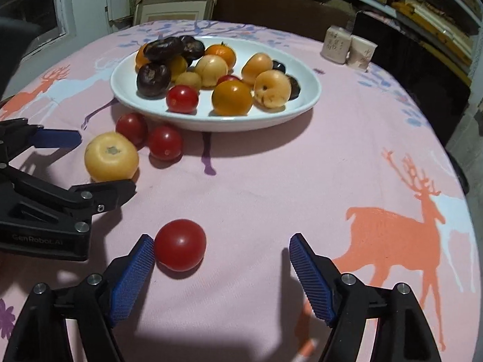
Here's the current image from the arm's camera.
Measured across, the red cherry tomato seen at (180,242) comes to 1 inch.
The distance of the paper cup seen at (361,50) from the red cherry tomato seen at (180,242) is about 22 inches.
